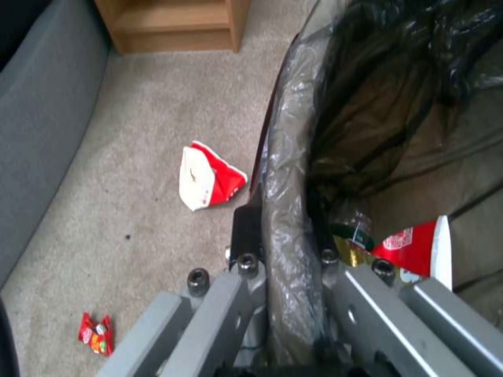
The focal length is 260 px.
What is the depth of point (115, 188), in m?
0.578
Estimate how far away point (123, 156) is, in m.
0.624
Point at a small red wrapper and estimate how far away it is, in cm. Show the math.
Position in the image: (95, 334)
Edges: (78, 331), (114, 337)
Size in pixels = sqrt((114 - 78)**2 + (337 - 331)**2) = 36 px
Real size ~ 6.4 cm
Distance from the camera = focal length * real size / size in pixels = 260 * 6.4 / 36 = 46.2 cm
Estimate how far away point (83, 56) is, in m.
0.662
